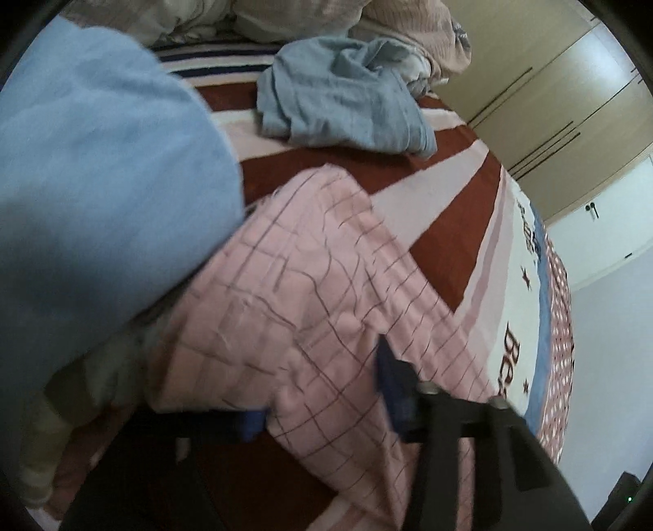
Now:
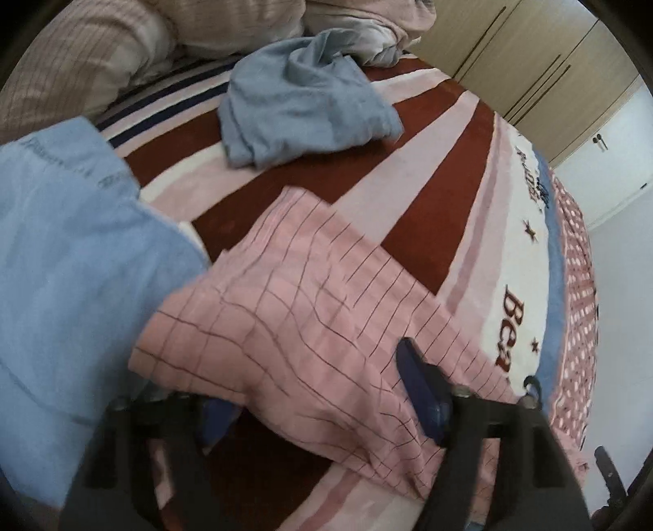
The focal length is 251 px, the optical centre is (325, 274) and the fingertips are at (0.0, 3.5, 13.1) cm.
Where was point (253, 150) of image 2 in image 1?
[291, 122]
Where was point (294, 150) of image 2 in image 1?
[333, 135]
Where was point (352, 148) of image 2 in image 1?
[383, 154]
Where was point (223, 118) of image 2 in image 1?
[261, 88]
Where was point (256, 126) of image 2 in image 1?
[298, 101]
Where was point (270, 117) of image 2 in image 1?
[315, 96]
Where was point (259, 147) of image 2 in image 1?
[298, 121]
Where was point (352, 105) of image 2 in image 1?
[398, 110]
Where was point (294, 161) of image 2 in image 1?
[325, 147]
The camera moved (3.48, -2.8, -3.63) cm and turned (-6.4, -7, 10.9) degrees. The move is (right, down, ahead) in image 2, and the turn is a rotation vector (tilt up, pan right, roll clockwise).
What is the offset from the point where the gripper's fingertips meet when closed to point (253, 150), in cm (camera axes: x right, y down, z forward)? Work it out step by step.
Match in image 1: (291, 122)
Lens distortion: too large to triangulate
Estimated depth ≈ 21.4 cm
Right of the camera ≈ -6.9 cm
Down from the camera ≈ -12.1 cm
Offset = (right, down, depth) - fingertips = (-6.9, -12.1, 21.4) - (0.0, 3.5, 13.1) = (-6.9, -15.6, 8.3) cm
Is that point where the fingertips would close? no
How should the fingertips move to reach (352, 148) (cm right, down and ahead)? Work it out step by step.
Match in image 1: (383, 154)
Lens distortion: noticeable, but triangulation still works here
Without the rotation = (383, 154) rotated by (6.4, 7, -10.9) degrees = (392, 100)
Parallax in y = 100 - 148 = -48 px
Pixels from centre = 100 - 274 = -174 px
Depth = (focal length × move down - pixels from centre × move ahead) / parallax = (251 × (-2.8) - (-174) × (-3.63)) / (-48) = (-702.8 - 631.62) / (-48) = -1334.42 / (-48) = 27.8 cm
Right of the camera ≈ 3.3 cm
Down from the camera ≈ -15.4 cm
Offset = (right, down, depth) - fingertips = (3.3, -15.4, 27.8) - (0.0, 3.5, 13.1) = (3.3, -18.9, 14.7) cm
Is that point where the fingertips would close? no
